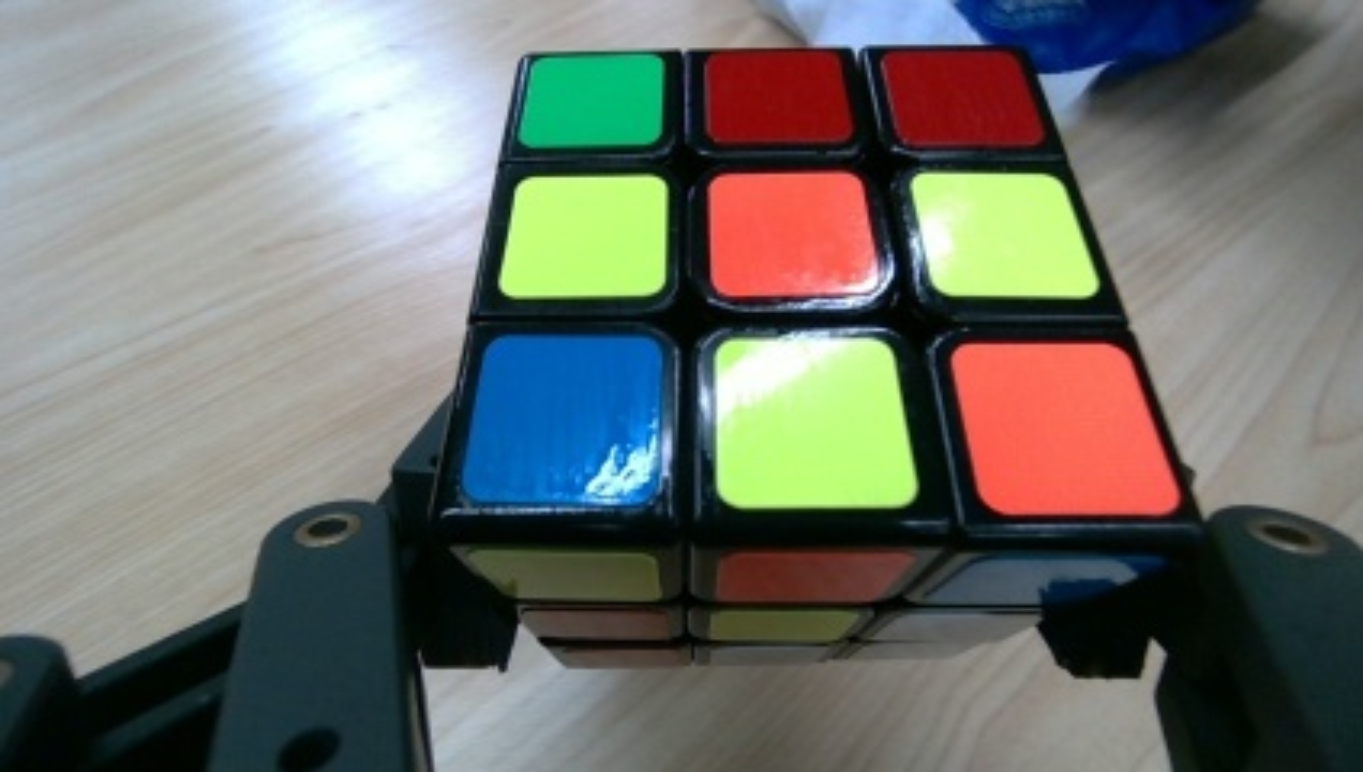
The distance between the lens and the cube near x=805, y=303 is 69 mm.
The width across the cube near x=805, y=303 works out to 64 mm.
